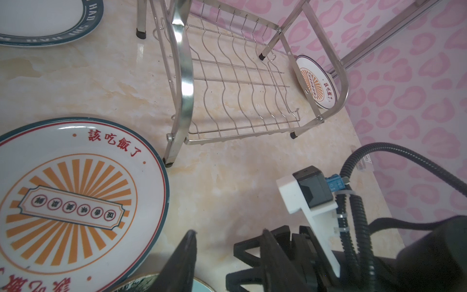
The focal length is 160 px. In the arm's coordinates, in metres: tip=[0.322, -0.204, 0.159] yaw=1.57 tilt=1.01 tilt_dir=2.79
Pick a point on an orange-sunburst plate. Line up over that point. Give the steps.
Orange-sunburst plate: pixel (85, 181)
Where the gripper would land: (170, 236)
Gap right in the picture ≈ -0.104 m
Gap up in the picture ≈ 0.054 m
Picture right, in the arm's axes = (cos(yaw), sin(yaw)) = (cos(1.57), sin(1.57)) = (0.001, 1.000)
Picture up, in the arm's axes = (-sin(yaw), cos(yaw)) = (-1.000, 0.001)
Move = gap right · picture right + gap up · picture up = -0.104 · (0.001, 1.000) + 0.054 · (-1.000, 0.001) = (-0.054, -0.104) m
Goal = tip + move = (0.322, -0.204) + (-0.054, -0.104) = (0.268, -0.308) m
Distance to move = √((-0.054)² + (-0.104)²) = 0.117 m
Lined up already (within 0.02 m)? 0.117 ≥ 0.02, so no
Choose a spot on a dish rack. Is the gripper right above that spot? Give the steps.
Dish rack: pixel (227, 67)
Where the gripper would land: (170, 236)
Gap right in the picture ≈ 0.082 m
Gap up in the picture ≈ 0.327 m
Picture right, in the arm's axes = (cos(yaw), sin(yaw)) = (cos(1.57), sin(1.57)) = (0.001, 1.000)
Picture up, in the arm's axes = (-sin(yaw), cos(yaw)) = (-1.000, 0.001)
Move = gap right · picture right + gap up · picture up = 0.082 · (0.001, 1.000) + 0.327 · (-1.000, 0.001) = (-0.327, 0.082) m
Goal = tip + move = (0.322, -0.204) + (-0.327, 0.082) = (-0.005, -0.122) m
Distance to move = √((-0.327)² + 0.082²) = 0.337 m
Lined up (within 0.02 m)? 0.337 ≥ 0.02, so no
